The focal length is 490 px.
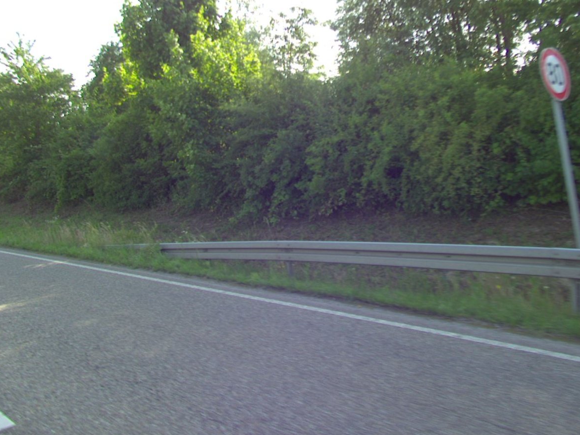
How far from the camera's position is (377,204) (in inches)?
458

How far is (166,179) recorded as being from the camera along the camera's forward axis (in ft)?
54.3

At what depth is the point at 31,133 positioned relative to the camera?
23887 millimetres

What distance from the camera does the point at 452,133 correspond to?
996 centimetres

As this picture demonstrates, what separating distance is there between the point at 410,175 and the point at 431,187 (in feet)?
4.76

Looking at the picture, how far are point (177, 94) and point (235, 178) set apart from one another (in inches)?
115

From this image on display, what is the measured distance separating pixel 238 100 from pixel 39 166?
47.8 ft

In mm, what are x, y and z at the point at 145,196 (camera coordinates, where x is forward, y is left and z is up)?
(17250, 5097, 719)

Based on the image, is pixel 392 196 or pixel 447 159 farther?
pixel 392 196

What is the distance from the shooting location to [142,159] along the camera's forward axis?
59.3ft

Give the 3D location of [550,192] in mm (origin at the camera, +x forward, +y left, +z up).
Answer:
(9292, -4818, 458)

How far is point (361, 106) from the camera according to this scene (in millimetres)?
11851

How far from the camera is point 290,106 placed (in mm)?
12598

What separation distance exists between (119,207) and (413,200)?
37.9 ft

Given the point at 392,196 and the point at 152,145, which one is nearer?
the point at 392,196

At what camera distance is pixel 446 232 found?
980cm

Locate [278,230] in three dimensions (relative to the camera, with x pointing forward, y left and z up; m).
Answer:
(11.98, 0.28, -0.30)

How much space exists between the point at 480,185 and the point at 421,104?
2198mm

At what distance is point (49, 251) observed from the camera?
12.0 meters

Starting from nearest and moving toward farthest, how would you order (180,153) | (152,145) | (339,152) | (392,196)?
(392,196), (339,152), (180,153), (152,145)

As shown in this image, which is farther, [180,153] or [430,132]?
[180,153]

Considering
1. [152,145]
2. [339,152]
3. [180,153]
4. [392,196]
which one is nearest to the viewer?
[392,196]

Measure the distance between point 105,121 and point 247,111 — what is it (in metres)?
12.3
